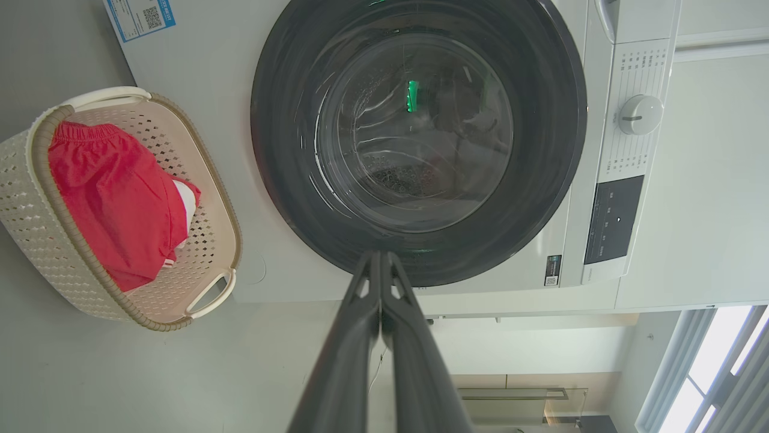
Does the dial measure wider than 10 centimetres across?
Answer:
Nope.
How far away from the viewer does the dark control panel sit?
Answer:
About 44.0 centimetres.
